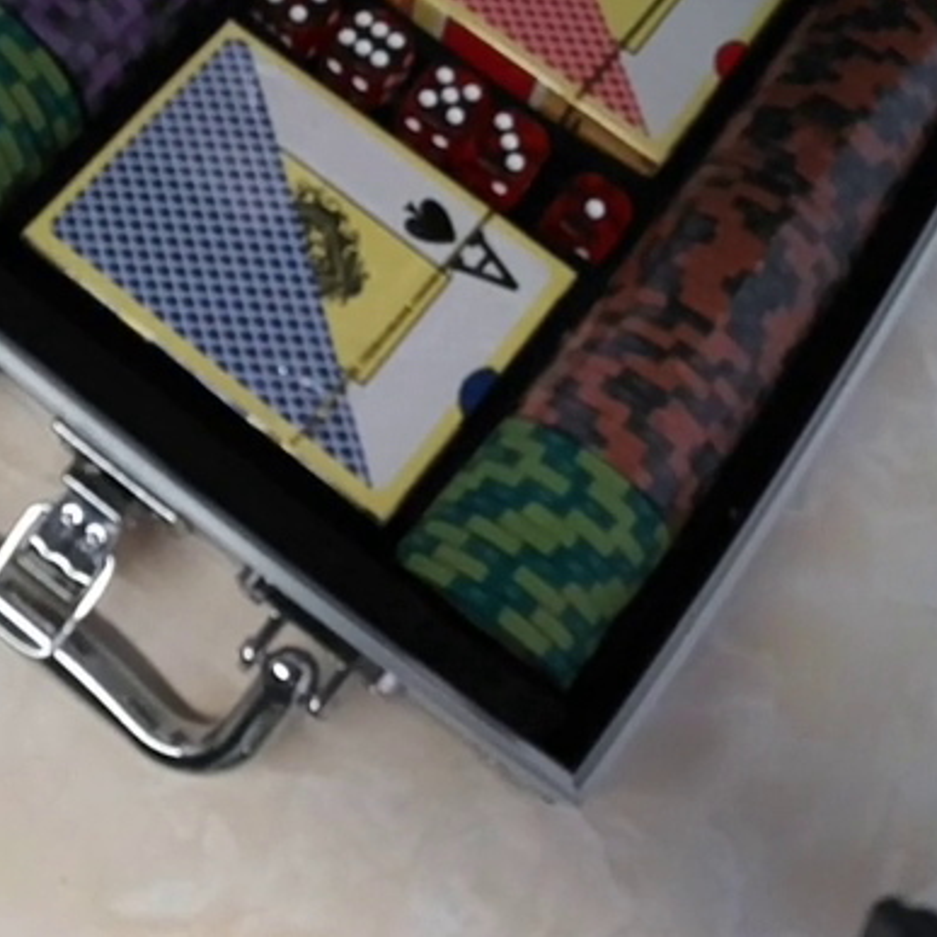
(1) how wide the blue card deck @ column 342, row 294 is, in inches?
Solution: 3.5
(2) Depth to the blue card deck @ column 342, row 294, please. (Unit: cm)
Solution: 23.8
